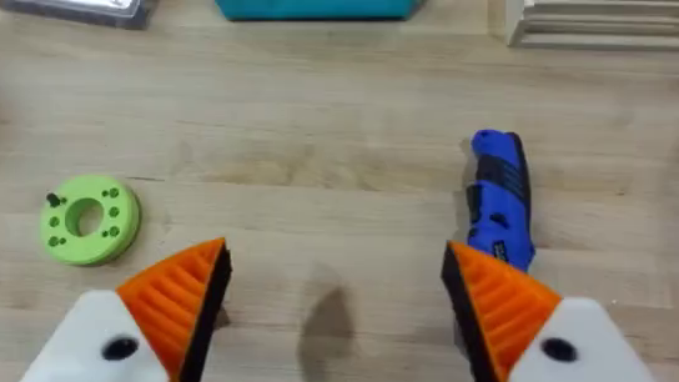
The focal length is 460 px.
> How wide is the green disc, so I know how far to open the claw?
Approximately 94 millimeters.
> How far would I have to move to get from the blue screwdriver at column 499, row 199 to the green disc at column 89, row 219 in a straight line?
Approximately 386 millimeters.
